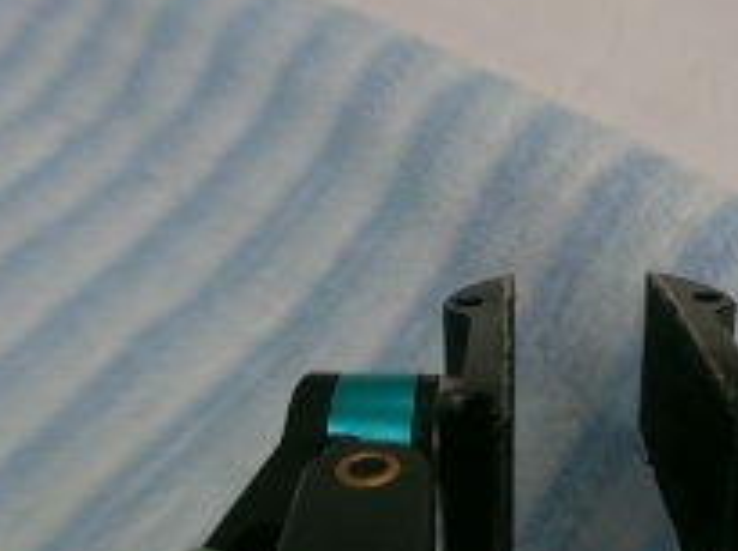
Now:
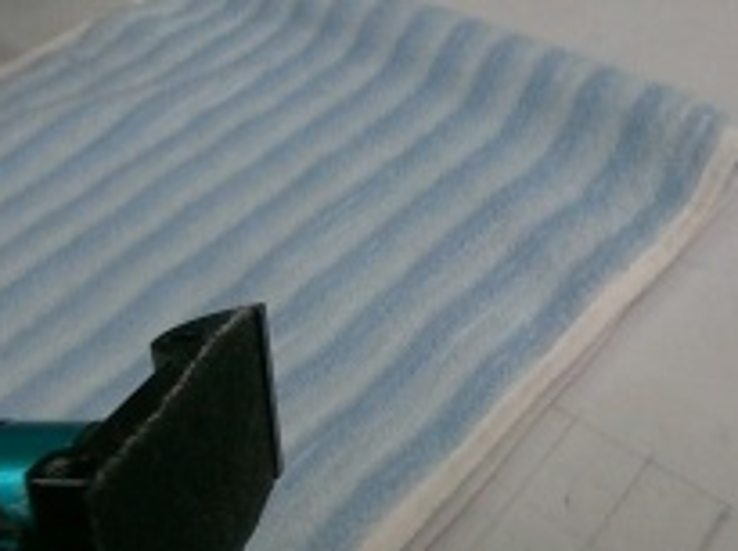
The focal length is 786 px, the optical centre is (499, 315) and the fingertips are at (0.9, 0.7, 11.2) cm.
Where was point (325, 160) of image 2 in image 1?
[155, 330]
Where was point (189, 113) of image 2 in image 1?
out of view
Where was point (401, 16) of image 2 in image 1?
[289, 24]
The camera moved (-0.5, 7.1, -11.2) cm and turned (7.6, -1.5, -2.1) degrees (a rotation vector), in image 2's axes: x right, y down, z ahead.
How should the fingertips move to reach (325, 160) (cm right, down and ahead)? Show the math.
In image 1: (155, 330)
Lens distortion: small
Without the rotation = (155, 330) rotated by (-7.6, 1.5, 2.1) degrees = (174, 422)
Shift in y = 422 − 160 = 262 px
Pixels from centre = 422 − 315 = 107 px
Depth = (focal length × move down − pixels from centre × move ahead) / shift = (786 × 7.1 − 107 × (-11.2)) / 262 = (5580.6 − (-1198.4)) / 262 = 6779 / 262 = 25.9 cm
Right of the camera = (x − centre x) × depth / focal length = (325 − 499) × 25.9 / 786 = -5.7 cm
Down from the camera = (y − centre y) × depth / focal length = (160 − 315) × 25.9 / 786 = -5.1 cm
Offset = (right, down, depth) − fingertips = (-5.7, -5.1, 25.9) − (0.9, 0.7, 11.2) = (-6.6, -5.8, 14.7) cm
Between the fingers? no
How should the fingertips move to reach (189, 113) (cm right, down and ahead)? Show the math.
In image 1: out of view, so can't triangulate
Estimated depth ≈ 28.3 cm
Right of the camera = (x − centre x) × depth / focal length = (189 − 499) × 28.3 / 786 = -11.2 cm
Down from the camera = (y − centre y) × depth / focal length = (113 − 315) × 28.3 / 786 = -7.3 cm
Offset = (right, down, depth) − fingertips = (-11.2, -7.3, 28.3) − (0.9, 0.7, 11.2) = (-12.1, -8.0, 17.1) cm
Between the fingers? no
